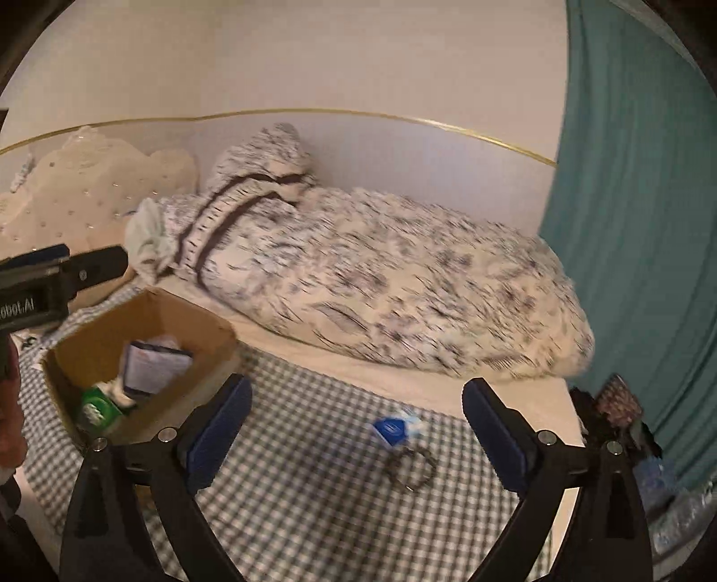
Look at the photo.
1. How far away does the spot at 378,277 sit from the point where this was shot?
56.1 centimeters
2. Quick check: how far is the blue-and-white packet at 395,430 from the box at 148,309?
47.3 centimeters
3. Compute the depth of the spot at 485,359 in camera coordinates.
50.6 centimeters
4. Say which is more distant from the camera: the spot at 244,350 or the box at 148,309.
the spot at 244,350
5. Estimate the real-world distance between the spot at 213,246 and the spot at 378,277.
37.8 centimeters
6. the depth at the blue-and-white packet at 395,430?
38.8 centimeters
